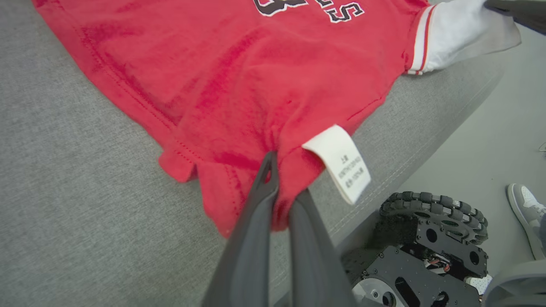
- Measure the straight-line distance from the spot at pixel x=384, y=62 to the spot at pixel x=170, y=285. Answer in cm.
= 28
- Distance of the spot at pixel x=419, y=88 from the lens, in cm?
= 24
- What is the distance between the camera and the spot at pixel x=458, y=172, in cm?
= 66
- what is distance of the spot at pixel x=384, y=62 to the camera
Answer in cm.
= 22
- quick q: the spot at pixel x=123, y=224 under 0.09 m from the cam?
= no
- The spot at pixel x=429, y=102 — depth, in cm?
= 25
